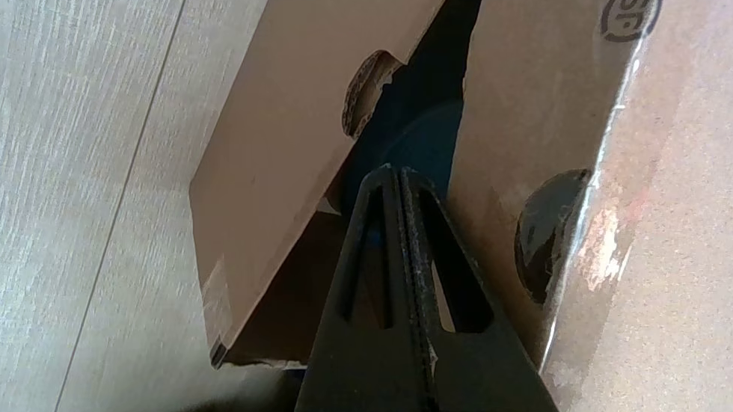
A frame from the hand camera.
<question>please estimate depth for the point at <113, 233>
Answer in inches. No need to be exact. Write numbers in words.</question>
<answer>Twelve inches.</answer>
<question>Can you tell how far the point at <152, 76> is from the camera? Answer in inches. No need to be exact. Write numbers in words.</question>
<answer>Ten inches.</answer>
<question>Determine whether the point at <283, 386> is positioned farther from the camera than the point at <150, 211>.</question>
<answer>Yes.</answer>
<question>I'd like the distance from the camera to the point at <73, 161>. Answer in inches. No need to be exact. Write numbers in words.</question>
<answer>Ten inches.</answer>
